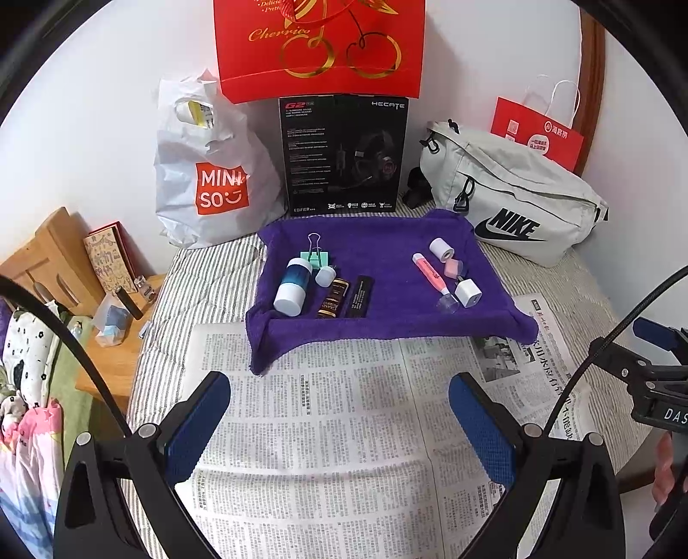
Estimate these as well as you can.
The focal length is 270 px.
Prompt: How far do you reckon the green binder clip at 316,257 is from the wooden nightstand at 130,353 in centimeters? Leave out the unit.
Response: 50.9

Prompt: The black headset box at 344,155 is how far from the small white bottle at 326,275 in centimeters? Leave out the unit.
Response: 21.9

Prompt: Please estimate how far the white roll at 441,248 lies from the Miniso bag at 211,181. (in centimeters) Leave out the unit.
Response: 37.1

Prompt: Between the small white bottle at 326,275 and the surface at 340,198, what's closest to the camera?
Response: small white bottle at 326,275

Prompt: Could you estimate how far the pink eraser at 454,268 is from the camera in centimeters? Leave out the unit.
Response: 36.9

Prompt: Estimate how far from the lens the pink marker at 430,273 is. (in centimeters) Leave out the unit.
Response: 37.0

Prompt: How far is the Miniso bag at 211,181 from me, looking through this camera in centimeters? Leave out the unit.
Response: 33.7

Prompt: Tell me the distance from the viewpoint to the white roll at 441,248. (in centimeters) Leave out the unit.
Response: 38.9

